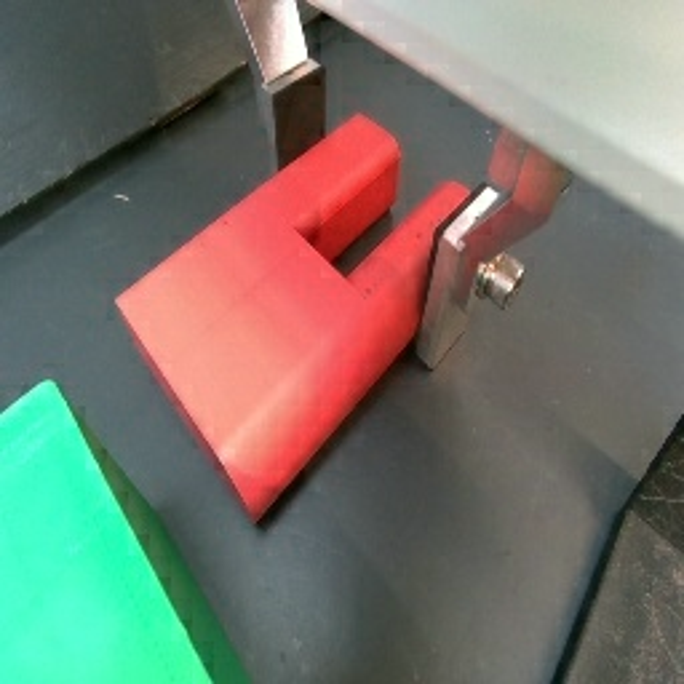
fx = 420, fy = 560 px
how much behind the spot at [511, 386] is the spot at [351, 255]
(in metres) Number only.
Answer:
0.02
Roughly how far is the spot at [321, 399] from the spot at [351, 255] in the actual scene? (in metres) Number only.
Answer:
0.06
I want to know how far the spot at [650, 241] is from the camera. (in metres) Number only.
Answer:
0.16
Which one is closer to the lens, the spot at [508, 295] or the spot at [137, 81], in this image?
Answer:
spot at [508, 295]
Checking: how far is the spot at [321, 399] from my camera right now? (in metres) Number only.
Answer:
0.11
